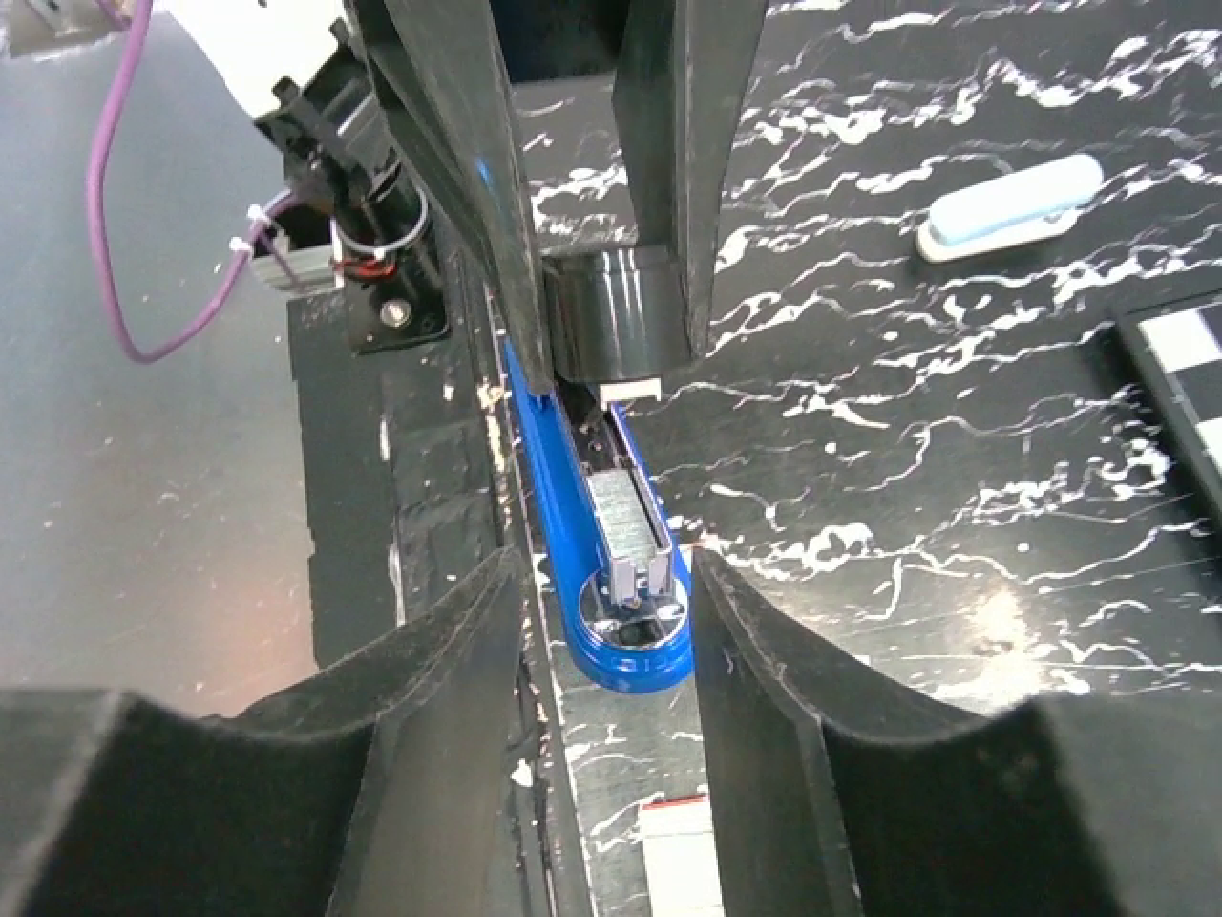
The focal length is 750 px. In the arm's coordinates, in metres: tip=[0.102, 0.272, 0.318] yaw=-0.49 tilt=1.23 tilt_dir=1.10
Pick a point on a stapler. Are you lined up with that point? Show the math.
Stapler: at (640, 660)
Where the gripper would land if lowered vertically: (613, 598)
Error right in the image: about 0.006 m
Error up in the image: about -0.014 m
Image right, in the arm's axes = (cos(yaw), sin(yaw)) = (cos(-0.49), sin(-0.49)) = (0.882, -0.471)
Image up, in the arm's axes = (-sin(yaw), cos(yaw)) = (0.471, 0.882)
Move = error right * image right + error up * image up = 0.006 * (0.882, -0.471) + (-0.014) * (0.471, 0.882) = (-0.001, -0.015) m
Target = tip + move = (0.102, 0.272) + (-0.001, -0.015) = (0.101, 0.257) m
Length of the move = sqrt((-0.001)^2 + (-0.015)^2) = 0.015 m
Lined up (within 0.02 m)? 0.015 < 0.02, so yes
